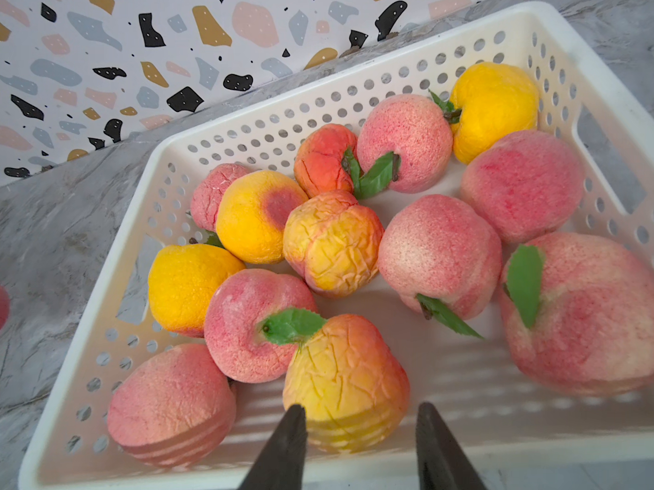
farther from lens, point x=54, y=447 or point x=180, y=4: Point x=180, y=4.
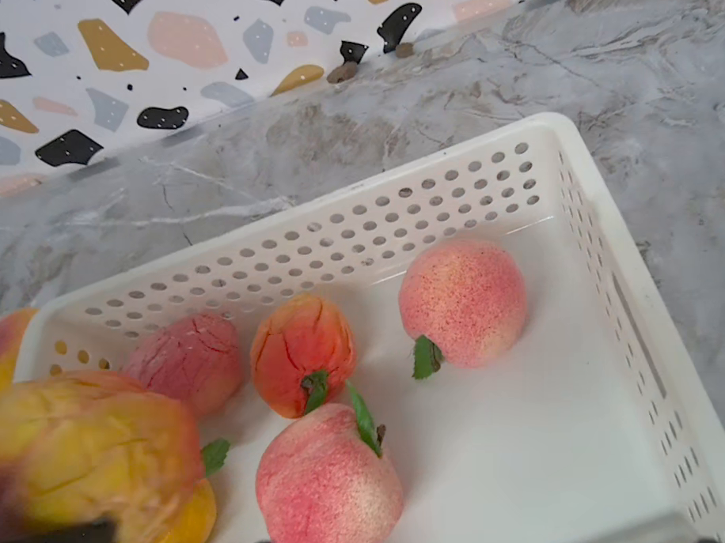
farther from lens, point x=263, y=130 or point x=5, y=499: Point x=263, y=130.
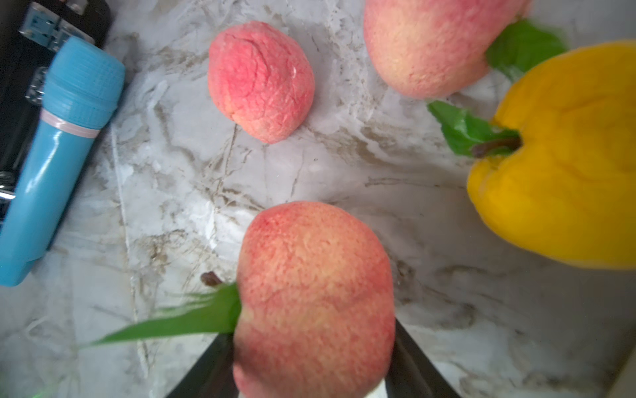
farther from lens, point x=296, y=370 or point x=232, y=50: Point x=232, y=50.
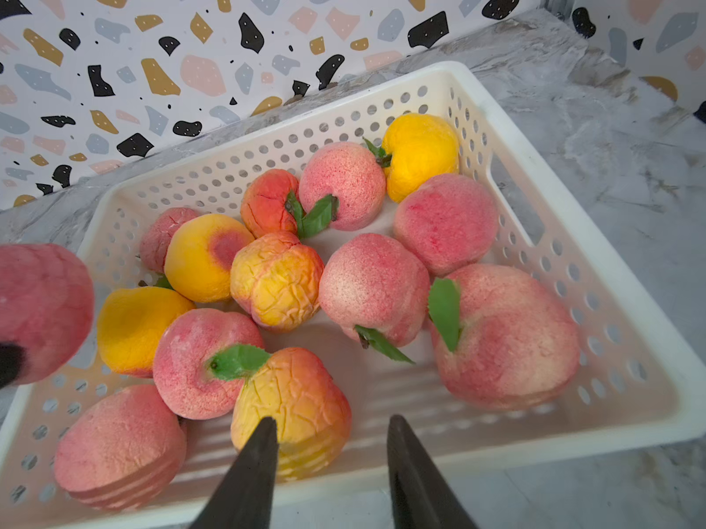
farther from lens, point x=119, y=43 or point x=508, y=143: Point x=119, y=43.
